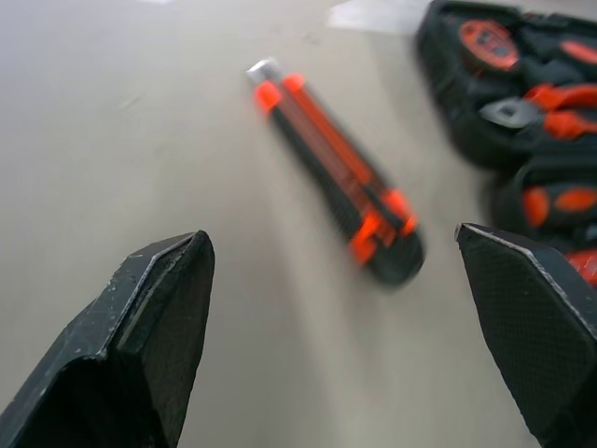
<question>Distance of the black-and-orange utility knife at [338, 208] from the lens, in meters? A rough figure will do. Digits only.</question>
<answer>0.18</answer>
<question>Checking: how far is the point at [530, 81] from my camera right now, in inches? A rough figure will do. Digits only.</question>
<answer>10</answer>
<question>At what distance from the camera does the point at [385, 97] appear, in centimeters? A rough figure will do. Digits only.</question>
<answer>23</answer>
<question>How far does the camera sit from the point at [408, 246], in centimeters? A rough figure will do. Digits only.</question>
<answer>18</answer>
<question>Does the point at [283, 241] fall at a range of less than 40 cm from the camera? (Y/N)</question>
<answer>Y</answer>
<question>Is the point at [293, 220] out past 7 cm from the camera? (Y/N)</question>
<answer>Y</answer>
